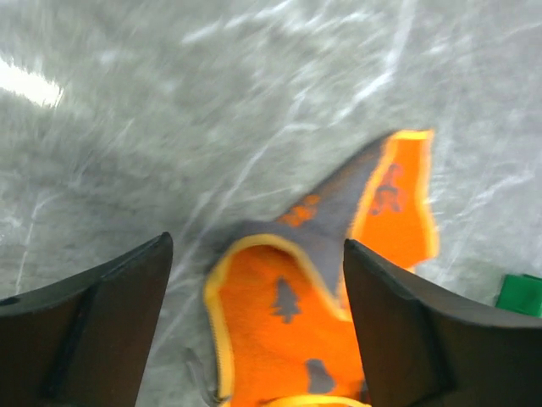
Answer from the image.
how far apart the surface at (511, 174) and the towel seen at (279, 340)
(Unit: meters)
0.426
Does the camera see the towel seen at (279, 340) from a shorter distance than the surface at (511, 174)? True or false?
true
How far is the surface at (34, 95) to the surface at (273, 229) (meters)?
0.147
Determine the distance from the surface at (438, 136) to the surface at (303, 83). (Unit: meters)
0.186
Verify: the surface at (34, 95) has smaller depth from the camera than the surface at (303, 83). True or false?
true
Under 0.09 metres from the camera, the surface at (20, 272)? True or false?
false
I need the actual distance from the surface at (103, 391) to the surface at (20, 272), not the on-screen one. (Unit: meters)
0.097
